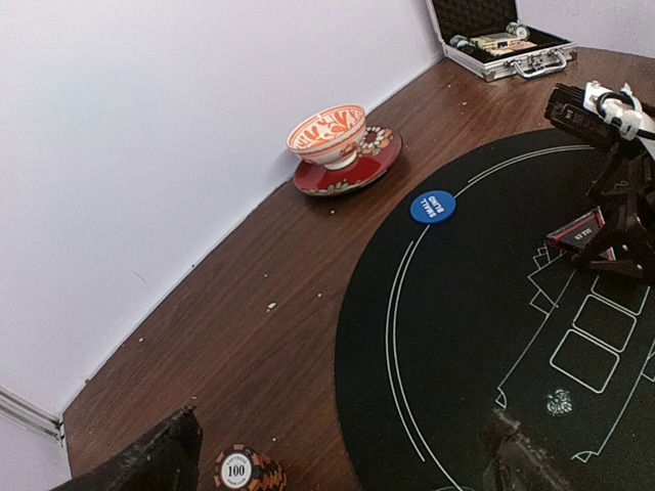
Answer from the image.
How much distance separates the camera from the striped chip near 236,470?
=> 7.9 inches
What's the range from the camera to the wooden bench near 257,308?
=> 14.1 inches
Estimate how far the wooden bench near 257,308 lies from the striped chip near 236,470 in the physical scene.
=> 7.2 inches
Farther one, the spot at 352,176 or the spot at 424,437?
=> the spot at 352,176
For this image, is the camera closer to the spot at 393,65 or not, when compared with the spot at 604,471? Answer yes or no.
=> no
